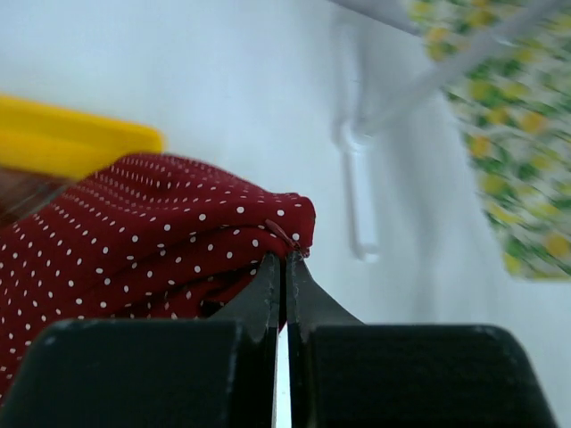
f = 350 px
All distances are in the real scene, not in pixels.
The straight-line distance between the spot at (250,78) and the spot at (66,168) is 10.2 inches.
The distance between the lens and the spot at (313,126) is 19.9 inches.
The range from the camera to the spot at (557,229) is 13.6 inches.
